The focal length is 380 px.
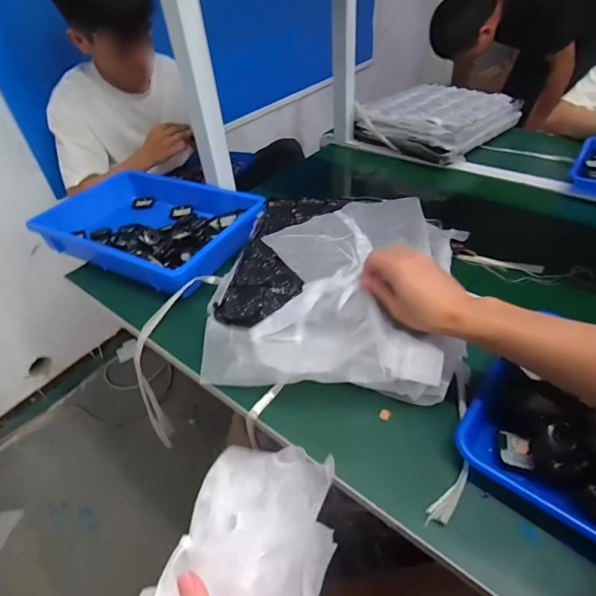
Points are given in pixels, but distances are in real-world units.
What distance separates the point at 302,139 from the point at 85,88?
3.384 feet

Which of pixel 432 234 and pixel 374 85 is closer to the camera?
pixel 432 234

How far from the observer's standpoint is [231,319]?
18.41 inches

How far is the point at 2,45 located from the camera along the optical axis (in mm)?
819

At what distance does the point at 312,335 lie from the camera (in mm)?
431

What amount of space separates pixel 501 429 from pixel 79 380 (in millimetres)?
1357

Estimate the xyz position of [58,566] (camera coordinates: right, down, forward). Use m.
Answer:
(-0.620, 0.694, 0.985)

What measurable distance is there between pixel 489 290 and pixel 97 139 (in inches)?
37.62

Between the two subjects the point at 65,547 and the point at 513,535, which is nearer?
the point at 513,535

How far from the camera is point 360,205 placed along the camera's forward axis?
0.610 metres

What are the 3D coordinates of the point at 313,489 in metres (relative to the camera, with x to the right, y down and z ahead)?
(0.016, 0.188, 0.374)

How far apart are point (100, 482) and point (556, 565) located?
1175 millimetres

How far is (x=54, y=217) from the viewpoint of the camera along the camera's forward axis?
691 millimetres

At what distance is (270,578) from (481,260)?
531 millimetres

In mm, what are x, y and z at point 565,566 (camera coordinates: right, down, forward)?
(227, 228, 324)

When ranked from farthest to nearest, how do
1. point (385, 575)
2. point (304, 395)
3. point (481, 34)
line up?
point (481, 34) → point (385, 575) → point (304, 395)

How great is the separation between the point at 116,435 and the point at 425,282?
3.828 feet

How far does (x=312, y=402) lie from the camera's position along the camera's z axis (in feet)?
1.475

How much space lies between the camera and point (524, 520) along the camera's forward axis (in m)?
0.347

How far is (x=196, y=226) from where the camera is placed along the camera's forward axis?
0.683 metres

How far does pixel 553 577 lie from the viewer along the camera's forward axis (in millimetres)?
320

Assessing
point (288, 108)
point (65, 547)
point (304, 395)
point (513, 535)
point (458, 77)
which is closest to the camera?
point (513, 535)

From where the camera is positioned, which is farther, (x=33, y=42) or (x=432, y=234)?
(x=33, y=42)
